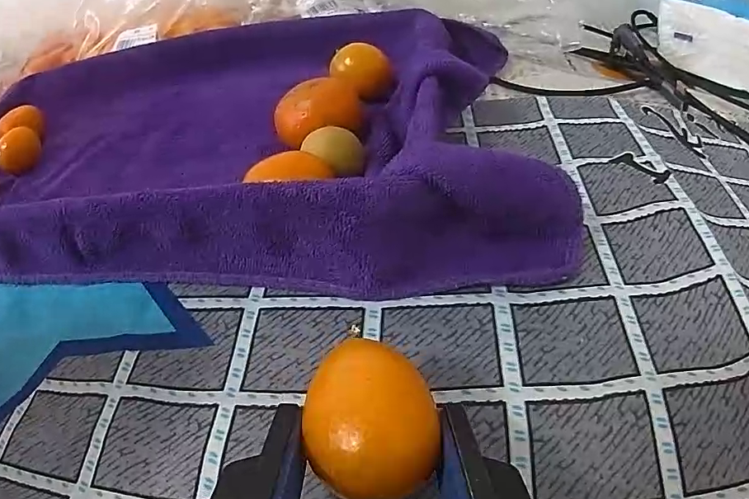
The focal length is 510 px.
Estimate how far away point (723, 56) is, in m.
0.27
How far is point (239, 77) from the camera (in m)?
0.32
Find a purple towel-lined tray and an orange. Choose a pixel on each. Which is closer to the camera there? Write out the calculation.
Purple towel-lined tray: at (152, 137), depth ~ 27.2 cm
Orange: at (371, 438), depth ~ 10.0 cm
Compare the depths: 10.0 < 27.2
Closer to the camera: orange
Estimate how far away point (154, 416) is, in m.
0.15
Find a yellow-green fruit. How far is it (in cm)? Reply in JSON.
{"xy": [340, 148], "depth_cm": 19.8}
